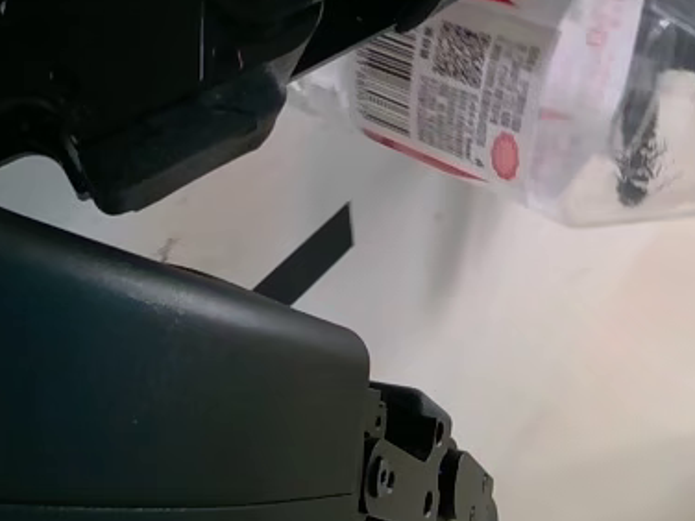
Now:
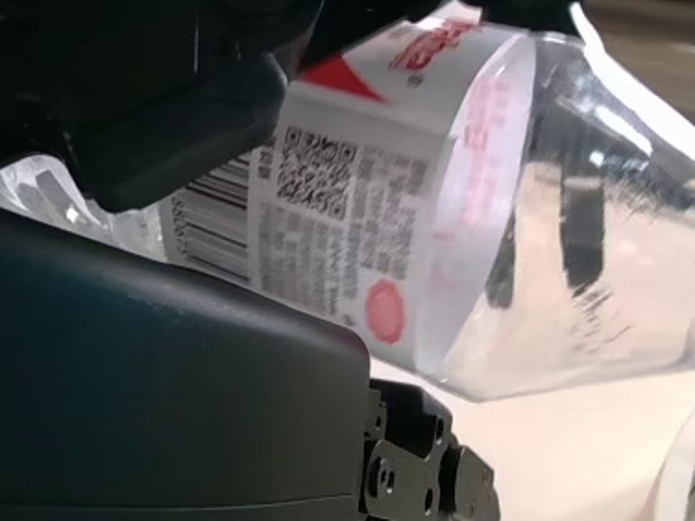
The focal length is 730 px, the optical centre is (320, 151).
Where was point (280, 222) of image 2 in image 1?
[433, 90]
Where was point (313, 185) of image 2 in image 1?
[458, 63]
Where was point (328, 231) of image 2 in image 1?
[467, 96]
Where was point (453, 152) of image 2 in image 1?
[559, 43]
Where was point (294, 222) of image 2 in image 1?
[444, 90]
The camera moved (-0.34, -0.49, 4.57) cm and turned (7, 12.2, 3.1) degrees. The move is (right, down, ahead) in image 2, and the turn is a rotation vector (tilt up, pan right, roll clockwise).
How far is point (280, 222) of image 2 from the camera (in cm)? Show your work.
In image 1: (433, 90)
Lens distortion: small
Corrected for the turn = (433, 90) rotated by (-7, -12.2, -3.1) degrees = (275, 178)
Shift in y = 178 - 222 = -44 px
Pixels from centre = 178 - 151 = 27 px
Depth = (focal length × move down - pixels from centre × move ahead) / shift = (730 × (-0.49) - 27 × 4.57) / (-44) = (-357.7 - 123.39) / (-44) = -481.09 / (-44) = 10.9 cm
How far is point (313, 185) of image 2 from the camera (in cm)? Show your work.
In image 1: (458, 63)
Lens distortion: small
Corrected for the turn = (458, 63) rotated by (-7, -12.2, -3.1) degrees = (298, 151)
Shift in y = 151 - 185 = -34 px
Pixels from centre = 151 - 151 = 0 px
Depth = (focal length × move down - pixels from centre × move ahead) / shift = (730 × (-0.49) - 0 × 4.57) / (-34) = (-357.7 - 0) / (-34) = -357.7 / (-34) = 10.5 cm
